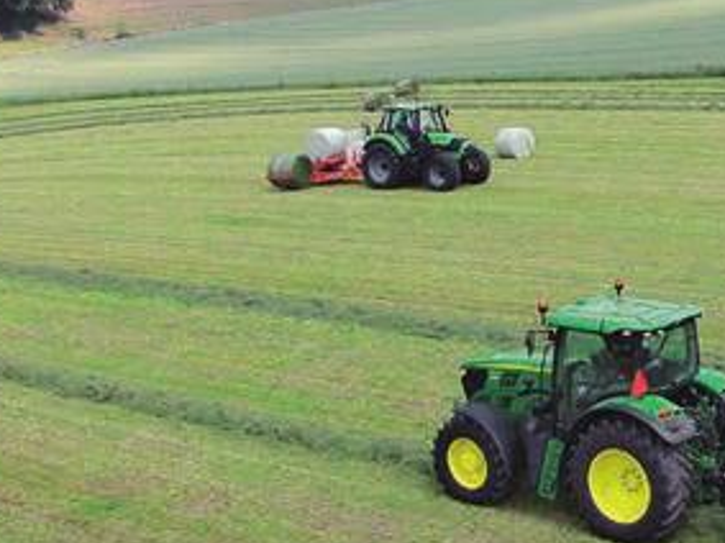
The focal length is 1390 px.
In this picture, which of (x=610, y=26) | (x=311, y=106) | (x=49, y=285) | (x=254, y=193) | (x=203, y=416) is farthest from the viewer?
(x=610, y=26)

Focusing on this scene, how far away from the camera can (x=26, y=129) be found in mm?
45684

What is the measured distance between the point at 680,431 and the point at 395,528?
288 cm

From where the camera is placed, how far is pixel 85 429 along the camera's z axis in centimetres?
1643

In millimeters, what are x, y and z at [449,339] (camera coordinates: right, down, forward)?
(1130, 865, 18043)

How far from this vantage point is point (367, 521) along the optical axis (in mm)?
12972

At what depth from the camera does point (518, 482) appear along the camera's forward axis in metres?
13.1

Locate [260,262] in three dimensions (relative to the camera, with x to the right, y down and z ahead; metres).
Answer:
(-1.47, -0.14, 22.84)

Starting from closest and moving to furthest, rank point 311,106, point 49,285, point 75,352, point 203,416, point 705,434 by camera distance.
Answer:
1. point 705,434
2. point 203,416
3. point 75,352
4. point 49,285
5. point 311,106

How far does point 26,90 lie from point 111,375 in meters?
38.2

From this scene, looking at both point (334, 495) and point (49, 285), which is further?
point (49, 285)

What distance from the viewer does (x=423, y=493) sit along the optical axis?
44.1 feet

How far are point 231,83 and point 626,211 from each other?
26.8m

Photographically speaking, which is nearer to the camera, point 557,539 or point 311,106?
point 557,539

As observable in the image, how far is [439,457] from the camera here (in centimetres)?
1315

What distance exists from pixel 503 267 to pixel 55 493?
839cm

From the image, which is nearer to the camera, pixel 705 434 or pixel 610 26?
pixel 705 434

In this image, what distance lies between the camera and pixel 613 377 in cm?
1190

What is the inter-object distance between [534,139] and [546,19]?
3204 centimetres

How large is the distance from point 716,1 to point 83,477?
51.5 meters

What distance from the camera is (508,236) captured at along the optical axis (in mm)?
22968

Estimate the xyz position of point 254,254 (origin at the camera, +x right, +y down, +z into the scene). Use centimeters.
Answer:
(-158, -26, 2343)

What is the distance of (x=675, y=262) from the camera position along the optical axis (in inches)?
803
